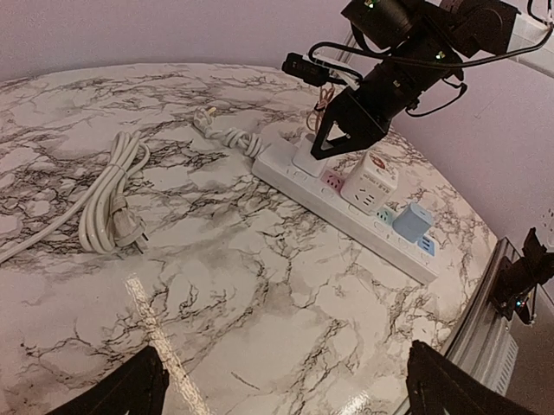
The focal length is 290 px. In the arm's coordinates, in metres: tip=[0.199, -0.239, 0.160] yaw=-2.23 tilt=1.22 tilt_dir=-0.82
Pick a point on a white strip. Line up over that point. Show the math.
White strip: at (187, 388)
Where the gripper would land: (212, 401)
Offset right in the image: about -0.021 m
Offset up in the image: about 0.008 m
Image right, in the arm's axes = (cos(yaw), sin(yaw)) = (cos(-2.23), sin(-2.23)) = (-0.612, -0.790)
Image up, in the arm's axes = (-sin(yaw), cos(yaw)) = (0.790, -0.612)
Move = offset right * image right + offset up * image up = -0.021 * (-0.612, -0.790) + 0.008 * (0.790, -0.612) = (0.019, 0.012) m
Target = tip + move = (0.199, -0.239) + (0.019, 0.012) = (0.218, -0.227) m
Length of the move = sqrt(0.019^2 + 0.012^2) = 0.022 m
Already lined up (within 0.02 m)? 0.022 >= 0.02, so no
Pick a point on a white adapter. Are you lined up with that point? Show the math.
White adapter: at (372, 181)
Where the gripper would land: (212, 401)
Offset right in the image: about 0.154 m
Offset up in the image: about 0.248 m
Image right, in the arm's axes = (cos(yaw), sin(yaw)) = (cos(-2.23), sin(-2.23)) = (-0.612, -0.790)
Image up, in the arm's axes = (-sin(yaw), cos(yaw)) = (0.790, -0.612)
Move = offset right * image right + offset up * image up = 0.154 * (-0.612, -0.790) + 0.248 * (0.790, -0.612) = (0.102, -0.273) m
Target = tip + move = (0.199, -0.239) + (0.102, -0.273) = (0.301, -0.512) m
Length of the move = sqrt(0.102^2 + (-0.273)^2) = 0.291 m
Lined up (within 0.02 m)? 0.291 >= 0.02, so no
